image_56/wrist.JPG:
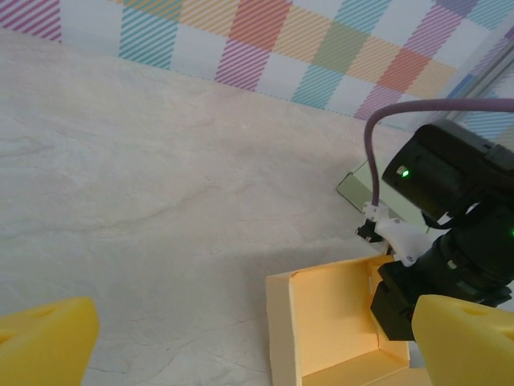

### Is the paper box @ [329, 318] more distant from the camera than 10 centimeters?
yep

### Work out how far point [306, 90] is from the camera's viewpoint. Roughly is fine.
Roughly 68 centimeters from the viewpoint.

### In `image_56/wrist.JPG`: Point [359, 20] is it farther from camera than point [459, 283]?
yep

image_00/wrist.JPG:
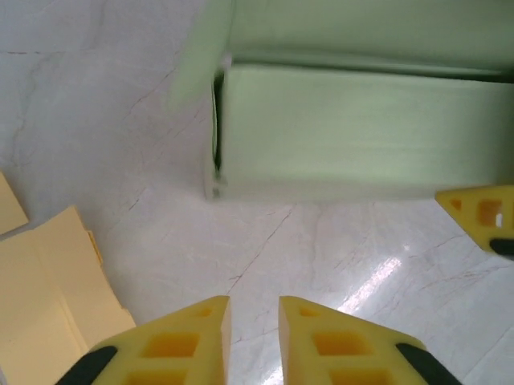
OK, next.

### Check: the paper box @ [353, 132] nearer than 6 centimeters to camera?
nope

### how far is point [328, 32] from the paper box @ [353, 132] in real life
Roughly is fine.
Roughly 3 centimeters in a straight line.

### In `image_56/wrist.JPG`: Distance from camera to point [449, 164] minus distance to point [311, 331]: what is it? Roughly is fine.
About -8 centimeters.

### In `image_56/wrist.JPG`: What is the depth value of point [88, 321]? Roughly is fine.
I'd say 9 centimeters.

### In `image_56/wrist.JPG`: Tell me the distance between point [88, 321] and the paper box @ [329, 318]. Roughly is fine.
Best guess: 29 centimeters.

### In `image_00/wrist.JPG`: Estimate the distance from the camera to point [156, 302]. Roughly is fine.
19 centimeters.

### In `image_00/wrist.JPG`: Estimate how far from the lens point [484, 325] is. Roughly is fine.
It's 23 centimeters away.

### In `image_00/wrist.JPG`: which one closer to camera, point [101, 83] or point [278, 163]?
I'd say point [278, 163].

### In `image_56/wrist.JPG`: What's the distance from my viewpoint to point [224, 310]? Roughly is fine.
32 centimeters.

